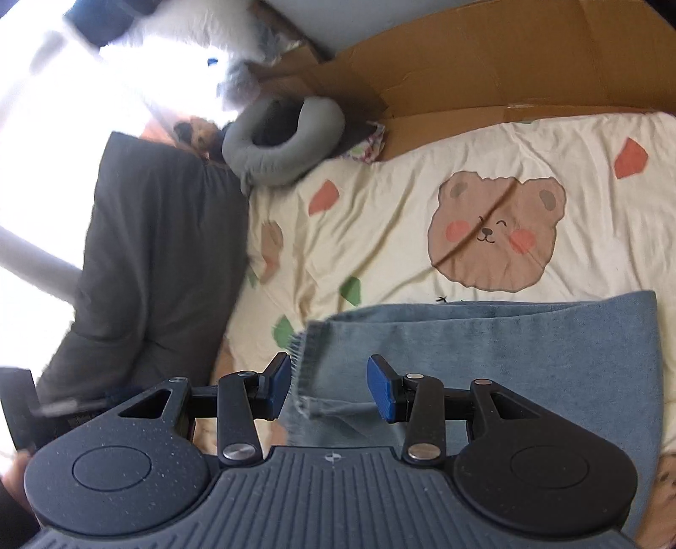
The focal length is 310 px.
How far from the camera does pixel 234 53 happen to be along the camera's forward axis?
512 mm

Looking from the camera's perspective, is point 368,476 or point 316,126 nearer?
point 368,476

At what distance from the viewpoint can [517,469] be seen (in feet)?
0.160

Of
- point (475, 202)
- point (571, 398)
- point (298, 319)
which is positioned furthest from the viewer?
point (298, 319)

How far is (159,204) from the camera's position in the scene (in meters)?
0.606

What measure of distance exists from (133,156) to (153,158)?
52mm

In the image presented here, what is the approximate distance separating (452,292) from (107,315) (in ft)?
2.301

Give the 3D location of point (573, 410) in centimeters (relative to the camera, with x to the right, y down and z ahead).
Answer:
(24.8, 12.6, 24.8)

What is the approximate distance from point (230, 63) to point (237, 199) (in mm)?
333

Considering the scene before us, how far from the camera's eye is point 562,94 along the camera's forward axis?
33.8 centimetres

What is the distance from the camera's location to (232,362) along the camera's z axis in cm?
68.9

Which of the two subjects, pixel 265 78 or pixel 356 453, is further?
pixel 265 78

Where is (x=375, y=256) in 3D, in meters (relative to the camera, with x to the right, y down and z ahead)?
(0.061, -0.058, 0.523)

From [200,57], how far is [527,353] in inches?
33.17

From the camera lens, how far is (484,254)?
0.398 m

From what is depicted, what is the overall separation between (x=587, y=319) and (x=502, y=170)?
0.260 m

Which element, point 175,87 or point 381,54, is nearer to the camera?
point 381,54

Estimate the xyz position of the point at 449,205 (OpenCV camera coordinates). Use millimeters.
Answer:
(173, -134, 458)

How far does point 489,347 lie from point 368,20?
58.9 cm

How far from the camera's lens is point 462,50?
383 mm

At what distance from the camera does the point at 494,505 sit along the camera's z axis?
4.1cm

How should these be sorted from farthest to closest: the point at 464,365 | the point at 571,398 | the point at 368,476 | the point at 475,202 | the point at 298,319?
1. the point at 298,319
2. the point at 475,202
3. the point at 464,365
4. the point at 571,398
5. the point at 368,476

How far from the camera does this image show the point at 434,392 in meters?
0.086
